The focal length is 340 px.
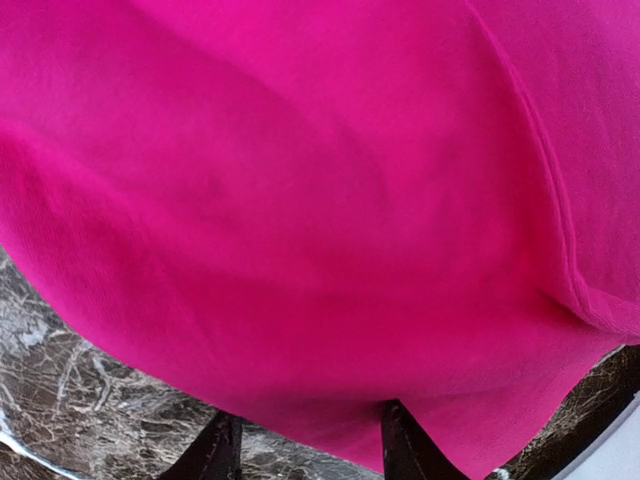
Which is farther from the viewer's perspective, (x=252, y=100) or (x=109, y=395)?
(x=109, y=395)

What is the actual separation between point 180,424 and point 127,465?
0.139 feet

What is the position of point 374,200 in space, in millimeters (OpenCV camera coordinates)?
(14, -9, 72)

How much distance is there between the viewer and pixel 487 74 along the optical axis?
2.58 inches

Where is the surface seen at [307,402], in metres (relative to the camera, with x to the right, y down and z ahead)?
(-0.001, 0.042, 0.083)

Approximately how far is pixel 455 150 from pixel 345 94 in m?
0.028

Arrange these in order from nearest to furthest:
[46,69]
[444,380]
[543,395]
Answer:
[46,69]
[444,380]
[543,395]

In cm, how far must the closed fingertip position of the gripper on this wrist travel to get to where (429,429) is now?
4.3

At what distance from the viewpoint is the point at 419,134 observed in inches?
2.72

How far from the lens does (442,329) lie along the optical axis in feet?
0.270

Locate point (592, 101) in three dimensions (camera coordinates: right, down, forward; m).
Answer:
(0.080, -0.040, 0.069)

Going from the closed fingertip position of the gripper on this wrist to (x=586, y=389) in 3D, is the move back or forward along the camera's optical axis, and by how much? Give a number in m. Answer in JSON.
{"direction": "forward", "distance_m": 0.034}

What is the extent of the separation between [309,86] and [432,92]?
27mm

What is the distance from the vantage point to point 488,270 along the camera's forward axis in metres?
0.084

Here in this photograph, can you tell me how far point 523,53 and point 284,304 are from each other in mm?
85

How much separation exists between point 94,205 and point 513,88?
0.097 m

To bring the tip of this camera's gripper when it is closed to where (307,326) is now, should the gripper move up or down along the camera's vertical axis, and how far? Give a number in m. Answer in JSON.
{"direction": "up", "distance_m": 0.032}

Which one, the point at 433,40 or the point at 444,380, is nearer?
the point at 433,40

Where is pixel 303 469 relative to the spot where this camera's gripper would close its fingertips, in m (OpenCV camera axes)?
(-0.003, 0.035, 0.017)

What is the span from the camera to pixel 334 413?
0.291 feet

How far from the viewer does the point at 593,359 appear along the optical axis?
0.106 meters

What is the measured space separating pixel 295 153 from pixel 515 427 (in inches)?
5.49

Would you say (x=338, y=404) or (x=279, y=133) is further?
(x=338, y=404)

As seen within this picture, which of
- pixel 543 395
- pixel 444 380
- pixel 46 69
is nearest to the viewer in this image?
pixel 46 69

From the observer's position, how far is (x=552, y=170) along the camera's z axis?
73 millimetres

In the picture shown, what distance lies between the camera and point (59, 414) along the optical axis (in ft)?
0.290

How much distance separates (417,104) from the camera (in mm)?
67
